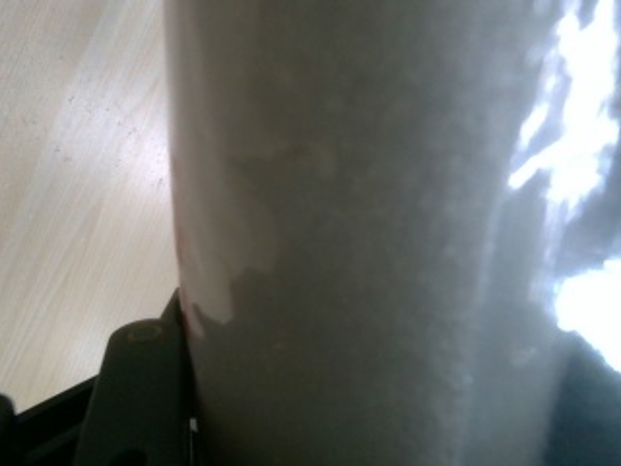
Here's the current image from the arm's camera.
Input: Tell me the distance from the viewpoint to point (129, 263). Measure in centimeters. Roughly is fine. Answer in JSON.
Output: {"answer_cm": 35}
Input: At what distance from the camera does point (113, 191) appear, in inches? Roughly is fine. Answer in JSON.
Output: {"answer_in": 11}
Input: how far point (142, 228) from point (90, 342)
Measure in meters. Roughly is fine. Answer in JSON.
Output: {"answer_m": 0.10}
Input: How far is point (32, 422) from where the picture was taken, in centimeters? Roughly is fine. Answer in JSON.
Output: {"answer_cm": 6}
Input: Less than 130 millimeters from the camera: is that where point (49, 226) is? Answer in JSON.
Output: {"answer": false}
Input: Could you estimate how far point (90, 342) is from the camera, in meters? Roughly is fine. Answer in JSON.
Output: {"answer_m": 0.33}
